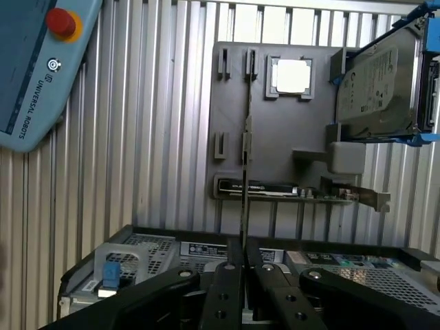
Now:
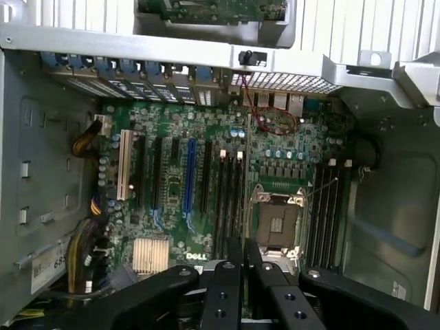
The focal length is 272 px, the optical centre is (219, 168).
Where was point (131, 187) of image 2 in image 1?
out of view
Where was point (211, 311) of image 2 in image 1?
on the gripper
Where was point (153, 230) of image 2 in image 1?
out of view
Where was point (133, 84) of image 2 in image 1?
hidden
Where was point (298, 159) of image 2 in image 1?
hidden
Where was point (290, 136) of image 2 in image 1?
hidden
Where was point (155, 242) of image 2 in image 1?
out of view
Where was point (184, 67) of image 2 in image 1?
hidden
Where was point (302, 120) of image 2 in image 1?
hidden
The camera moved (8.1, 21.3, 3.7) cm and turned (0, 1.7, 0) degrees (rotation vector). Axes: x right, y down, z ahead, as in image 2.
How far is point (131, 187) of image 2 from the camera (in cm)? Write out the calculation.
Same point in image 1: out of view, so can't triangulate
Depth ≈ 33.3 cm
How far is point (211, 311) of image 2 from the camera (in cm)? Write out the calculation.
Same point in image 1: it moves with the camera, so can't triangulate
Depth ≈ 7.7 cm
